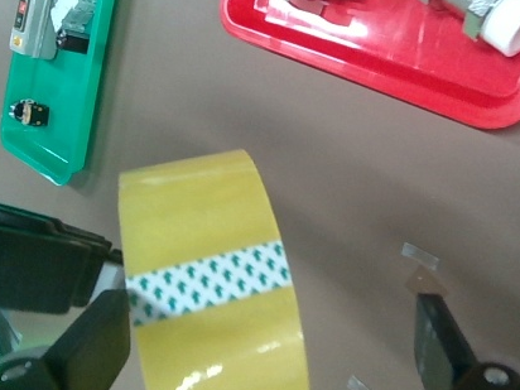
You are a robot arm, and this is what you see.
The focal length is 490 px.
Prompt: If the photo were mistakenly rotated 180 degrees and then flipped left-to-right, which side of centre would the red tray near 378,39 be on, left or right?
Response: right

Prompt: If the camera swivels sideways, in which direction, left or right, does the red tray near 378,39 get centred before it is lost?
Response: right

